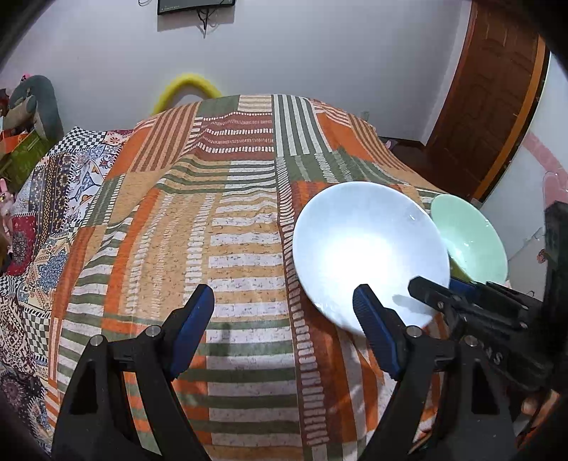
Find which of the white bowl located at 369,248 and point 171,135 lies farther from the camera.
Probably point 171,135.

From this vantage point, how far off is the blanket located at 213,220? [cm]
Its depth is about 23.5 cm.

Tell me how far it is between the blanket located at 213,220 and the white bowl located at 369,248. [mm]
It's about 170 mm.

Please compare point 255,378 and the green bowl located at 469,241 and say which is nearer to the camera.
It looks like point 255,378 is nearer.

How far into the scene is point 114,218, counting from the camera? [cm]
Maybe 29.3 cm.

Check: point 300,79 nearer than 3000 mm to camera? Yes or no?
yes

